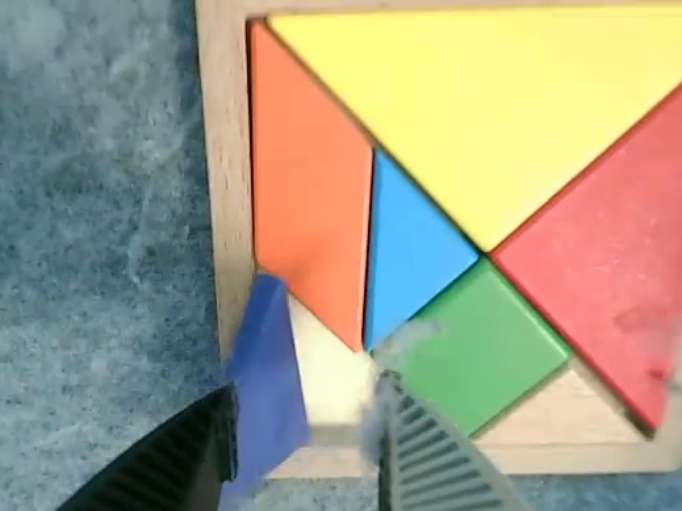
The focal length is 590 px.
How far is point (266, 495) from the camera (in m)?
0.172
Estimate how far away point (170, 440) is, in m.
0.109
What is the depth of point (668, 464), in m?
0.153
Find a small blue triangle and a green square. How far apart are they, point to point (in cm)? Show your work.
Small blue triangle: pixel (418, 252), depth ~ 13.3 cm
Green square: pixel (494, 351), depth ~ 14.1 cm
Gap in the image plane ~ 3.0 cm
Depth gap = 14.1 - 13.3 = 0.8 cm
Straight-line distance = sqrt(gap in the image plane**2 + depth gap**2) = sqrt(3.0**2 + 0.8**2) = 3.1 cm
